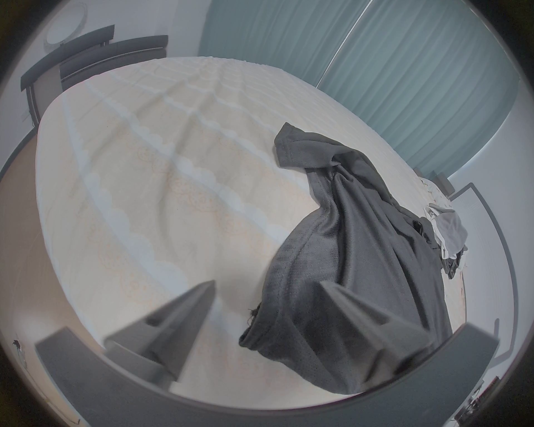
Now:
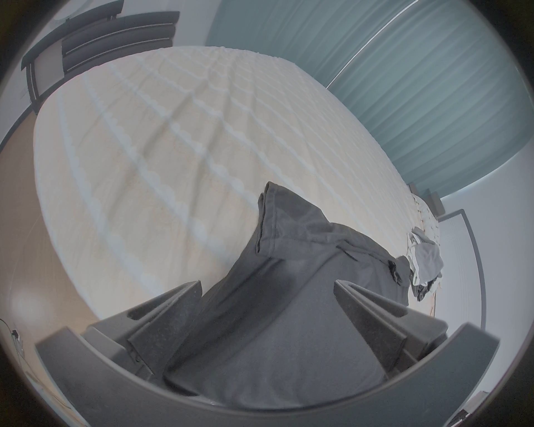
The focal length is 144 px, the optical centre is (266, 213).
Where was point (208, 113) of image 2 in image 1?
[200, 91]
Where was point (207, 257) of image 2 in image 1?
[190, 191]
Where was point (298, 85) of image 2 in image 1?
[286, 82]
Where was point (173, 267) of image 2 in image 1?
[145, 201]
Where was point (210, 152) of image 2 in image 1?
[202, 112]
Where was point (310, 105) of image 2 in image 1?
[300, 94]
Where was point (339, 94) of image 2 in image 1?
[329, 92]
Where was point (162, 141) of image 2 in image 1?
[156, 107]
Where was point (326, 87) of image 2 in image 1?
[315, 86]
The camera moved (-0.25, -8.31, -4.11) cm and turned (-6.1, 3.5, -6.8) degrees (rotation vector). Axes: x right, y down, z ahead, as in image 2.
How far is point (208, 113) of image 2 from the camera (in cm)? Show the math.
In image 1: (200, 91)
Lens distortion: too large to triangulate
Estimated depth ≈ 21.1 cm
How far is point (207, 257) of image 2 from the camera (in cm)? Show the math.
In image 1: (190, 191)
Lens distortion: too large to triangulate
Estimated depth ≈ 14.3 cm
